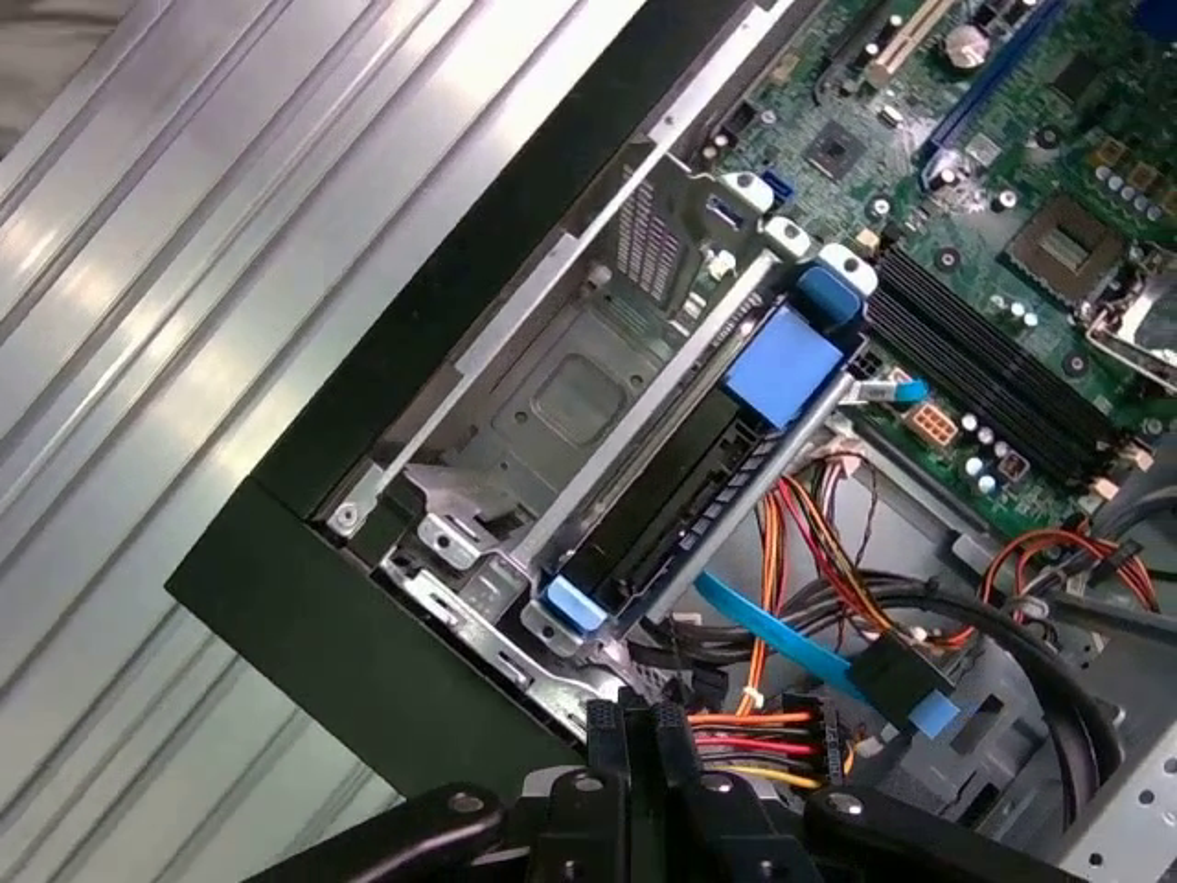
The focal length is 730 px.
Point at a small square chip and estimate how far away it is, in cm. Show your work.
Location: (835, 148)
Endpoints: (820, 170), (849, 133)
Size in pixels = sqrt((849 - 820)**2 + (170 - 133)**2) = 47 px
Actual size ~ 2.3 cm
Depth = focal length * actual size / size in pixels = 730 * 2.3 / 47 = 35.7 cm
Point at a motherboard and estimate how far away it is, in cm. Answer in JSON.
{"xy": [986, 146], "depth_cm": 33.8}
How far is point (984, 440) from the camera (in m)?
0.323
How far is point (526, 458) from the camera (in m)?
0.351
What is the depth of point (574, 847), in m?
0.087
